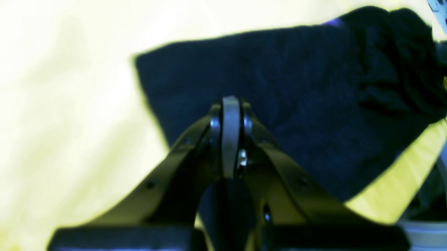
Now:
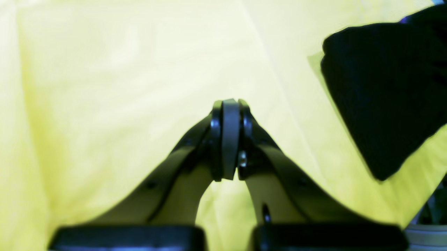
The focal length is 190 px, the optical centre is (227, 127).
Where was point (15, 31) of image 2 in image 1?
out of view
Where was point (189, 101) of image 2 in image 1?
[131, 106]
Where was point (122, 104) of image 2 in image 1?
[37, 115]
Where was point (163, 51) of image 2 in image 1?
[95, 44]
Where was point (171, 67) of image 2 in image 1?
[106, 64]
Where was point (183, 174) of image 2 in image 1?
on the gripper
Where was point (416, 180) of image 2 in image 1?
[398, 174]
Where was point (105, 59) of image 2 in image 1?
[14, 58]
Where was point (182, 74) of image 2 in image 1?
[121, 72]
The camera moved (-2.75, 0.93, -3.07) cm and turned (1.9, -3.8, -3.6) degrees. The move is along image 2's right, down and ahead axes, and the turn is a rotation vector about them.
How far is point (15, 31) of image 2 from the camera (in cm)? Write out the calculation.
In image 1: out of view, so can't triangulate
Depth by eye ~ 16.1 cm
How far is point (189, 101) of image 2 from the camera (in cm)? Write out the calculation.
In image 1: (131, 106)
Lens distortion: small
With the camera's turn undone = (131, 106) rotated by (-1.9, 3.8, 3.6) degrees = (148, 107)
Shift in x = 148 - 189 = -41 px
Pixels from centre = 148 - 227 = -79 px
Depth = (focal length * move right - pixels from centre * move ahead) / shift = (190 * (-2.75) - (-79) * (-3.07)) / (-41) = (-522.5 - 242.53) / (-41) = -765.03 / (-41) = 18.7 cm
